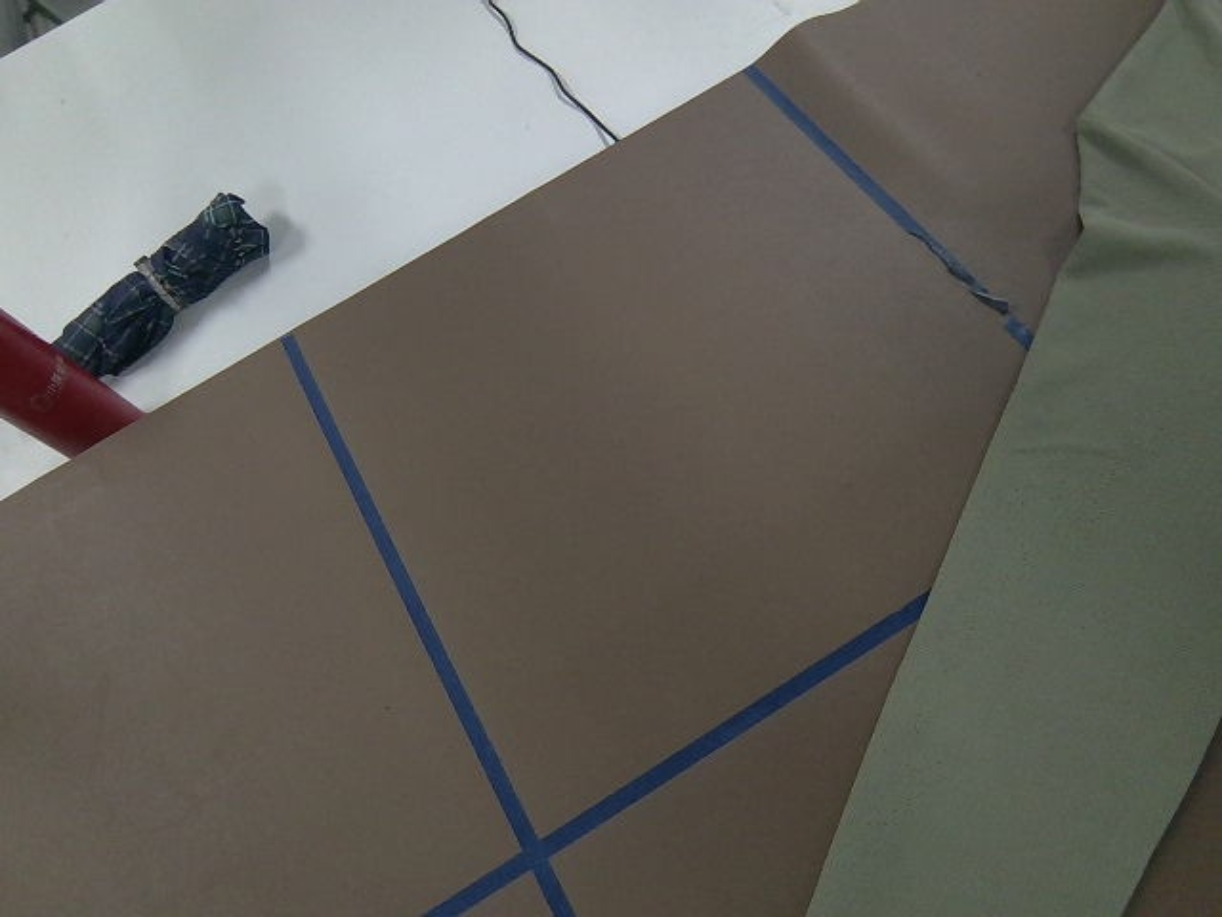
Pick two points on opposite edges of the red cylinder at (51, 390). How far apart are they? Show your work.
Actual size ≈ 6.1 cm
Edges: (23, 431), (72, 362)
Size in the image = √((72 − 23)² + (431 − 362)²) = 85 px
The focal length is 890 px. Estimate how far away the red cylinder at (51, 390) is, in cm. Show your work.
Distance from the camera = focal length × actual size ÷ size in the image = 890 × 6.1 ÷ 85 = 63.9 cm
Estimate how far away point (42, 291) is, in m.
0.85
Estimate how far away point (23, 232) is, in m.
0.89
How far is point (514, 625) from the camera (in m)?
0.52
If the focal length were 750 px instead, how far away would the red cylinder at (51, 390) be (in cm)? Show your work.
Distance from the camera = focal length × actual size ÷ size in the image = 750 × 6.1 ÷ 85 = 53.8 cm
